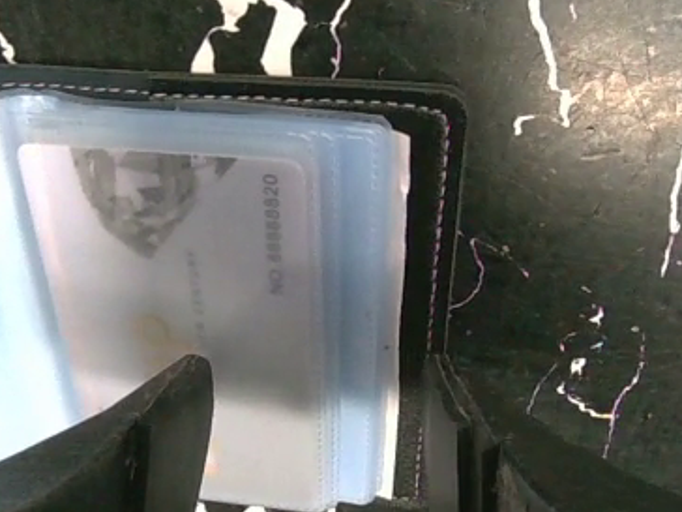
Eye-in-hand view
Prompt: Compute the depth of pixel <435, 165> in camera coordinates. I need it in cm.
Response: ~13.8 centimetres

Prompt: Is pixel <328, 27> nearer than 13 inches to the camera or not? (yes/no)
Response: Yes

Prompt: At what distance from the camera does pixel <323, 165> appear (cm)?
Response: ~13.2 centimetres

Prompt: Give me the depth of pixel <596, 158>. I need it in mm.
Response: ~137 millimetres

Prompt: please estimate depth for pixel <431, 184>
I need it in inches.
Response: ~5.5 inches

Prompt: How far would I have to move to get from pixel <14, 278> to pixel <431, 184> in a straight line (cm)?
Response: ~8.8 centimetres

